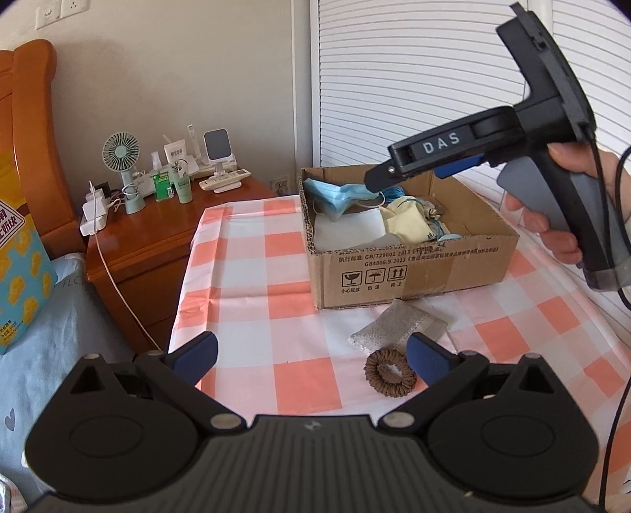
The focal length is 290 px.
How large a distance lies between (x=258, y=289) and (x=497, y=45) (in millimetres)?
645

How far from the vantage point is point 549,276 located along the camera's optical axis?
0.337 meters

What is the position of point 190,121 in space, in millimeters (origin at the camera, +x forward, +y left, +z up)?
(808, 388, 460)

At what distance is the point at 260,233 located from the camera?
0.446 metres

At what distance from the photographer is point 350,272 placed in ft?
0.942

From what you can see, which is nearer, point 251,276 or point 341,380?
point 341,380

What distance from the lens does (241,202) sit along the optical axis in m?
0.538

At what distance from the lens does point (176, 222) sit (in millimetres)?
602

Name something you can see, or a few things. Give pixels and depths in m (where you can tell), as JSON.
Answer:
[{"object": "wooden nightstand", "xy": [158, 233], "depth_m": 0.570}, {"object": "cardboard box", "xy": [414, 272], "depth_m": 0.299}, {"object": "grey mesh pouch", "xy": [398, 326]}, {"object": "brown scrunchie", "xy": [389, 375], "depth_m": 0.240}]

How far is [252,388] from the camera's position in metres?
0.247

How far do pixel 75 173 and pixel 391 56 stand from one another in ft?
3.181

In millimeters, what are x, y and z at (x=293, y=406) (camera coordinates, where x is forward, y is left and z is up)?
(235, 16, -122)

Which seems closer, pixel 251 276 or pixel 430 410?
pixel 430 410

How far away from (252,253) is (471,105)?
553mm

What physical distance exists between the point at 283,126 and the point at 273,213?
661mm

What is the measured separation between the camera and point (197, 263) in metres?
0.394

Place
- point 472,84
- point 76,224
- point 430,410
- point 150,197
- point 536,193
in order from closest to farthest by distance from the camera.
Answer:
point 430,410, point 536,193, point 472,84, point 76,224, point 150,197

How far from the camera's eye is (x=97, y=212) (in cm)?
57.8
